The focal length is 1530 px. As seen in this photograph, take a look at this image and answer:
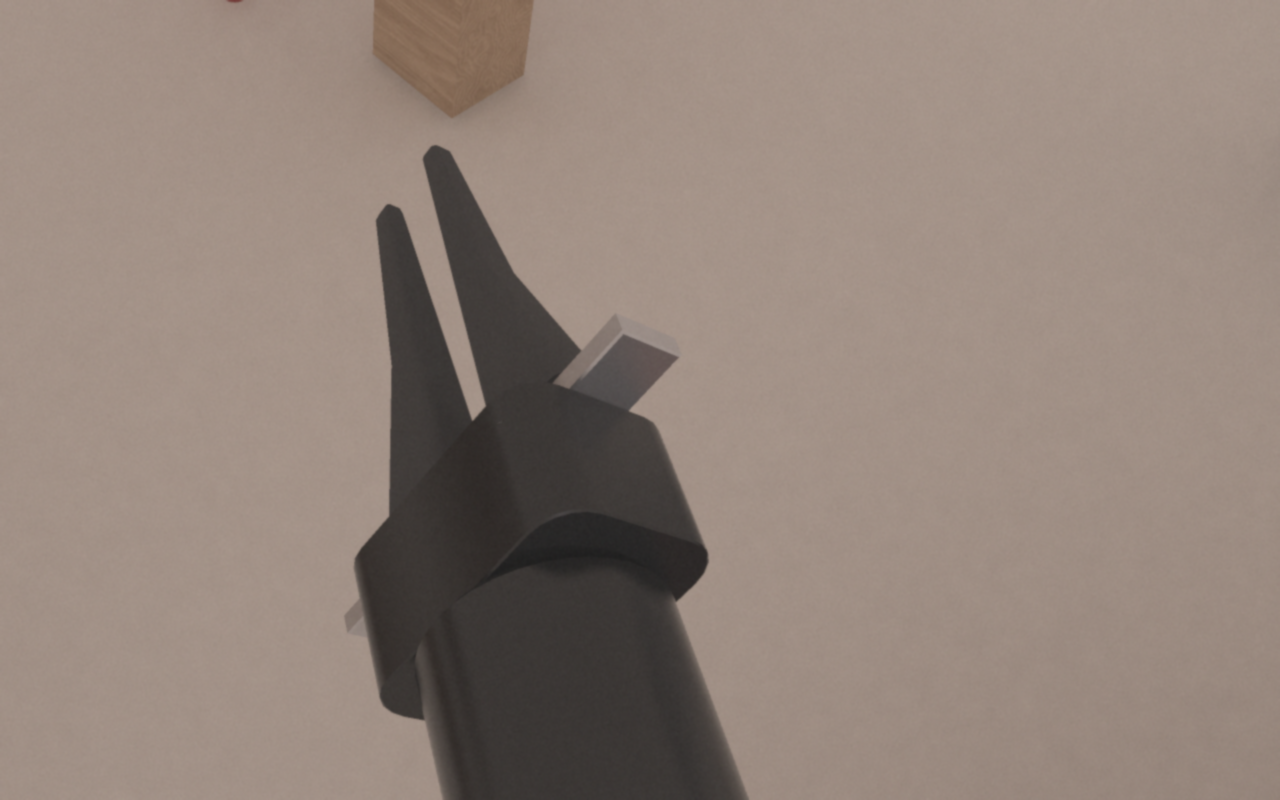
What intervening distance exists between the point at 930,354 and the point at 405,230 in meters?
1.22

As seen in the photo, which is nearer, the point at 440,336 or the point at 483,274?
the point at 483,274

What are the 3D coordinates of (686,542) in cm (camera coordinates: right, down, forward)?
(0.9, 2.8, 29.7)

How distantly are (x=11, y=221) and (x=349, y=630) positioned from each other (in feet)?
4.18

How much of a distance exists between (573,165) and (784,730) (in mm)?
662

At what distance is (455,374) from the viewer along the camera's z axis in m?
0.37

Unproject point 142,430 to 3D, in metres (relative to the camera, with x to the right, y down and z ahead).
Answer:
(-0.445, 0.027, 1.366)

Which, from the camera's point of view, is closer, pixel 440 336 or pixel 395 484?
pixel 395 484

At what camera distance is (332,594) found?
4.279 ft

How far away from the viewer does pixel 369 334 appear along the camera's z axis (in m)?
1.47

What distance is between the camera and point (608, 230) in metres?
1.59

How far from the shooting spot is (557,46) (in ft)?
5.72

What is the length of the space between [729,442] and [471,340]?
1.13 m

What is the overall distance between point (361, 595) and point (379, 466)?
1.08 m

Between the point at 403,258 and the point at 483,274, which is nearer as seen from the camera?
the point at 483,274

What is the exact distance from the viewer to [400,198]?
1573mm

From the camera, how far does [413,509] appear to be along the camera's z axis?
313 millimetres

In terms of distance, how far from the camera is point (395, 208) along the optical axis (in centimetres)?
40.4

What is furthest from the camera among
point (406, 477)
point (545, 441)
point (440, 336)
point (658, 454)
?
point (440, 336)

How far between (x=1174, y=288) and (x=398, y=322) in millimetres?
1461

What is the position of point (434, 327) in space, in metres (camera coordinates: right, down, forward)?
(-0.051, -0.018, 0.375)

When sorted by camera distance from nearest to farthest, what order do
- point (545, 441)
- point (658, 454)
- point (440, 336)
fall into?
point (545, 441)
point (658, 454)
point (440, 336)

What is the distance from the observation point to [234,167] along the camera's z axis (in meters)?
1.56
